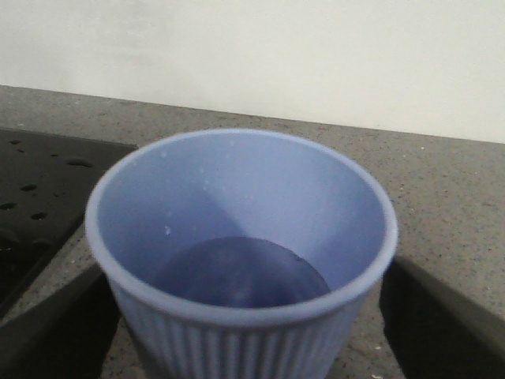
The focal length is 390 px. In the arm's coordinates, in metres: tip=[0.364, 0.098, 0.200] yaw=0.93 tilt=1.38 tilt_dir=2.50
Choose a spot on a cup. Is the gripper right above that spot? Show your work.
Cup: at (193, 189)
Where the gripper would land: (257, 302)
Offset right in the picture ≈ -0.021 m
Offset up in the picture ≈ 0.019 m
Picture right, in the arm's axes = (cos(yaw), sin(yaw)) = (cos(0.93), sin(0.93)) = (0.598, 0.802)
Picture up, in the arm's axes = (-sin(yaw), cos(yaw)) = (-0.802, 0.598)
Move = offset right · picture right + offset up · picture up = -0.021 · (0.598, 0.802) + 0.019 · (-0.802, 0.598) = (-0.028, -0.005) m
Target = tip + move = (0.364, 0.098) + (-0.028, -0.005) = (0.336, 0.093) m
Distance to move = √((-0.028)² + (-0.005)²) = 0.028 m
Lined up (within 0.02 m)? 0.028 ≥ 0.02, so no
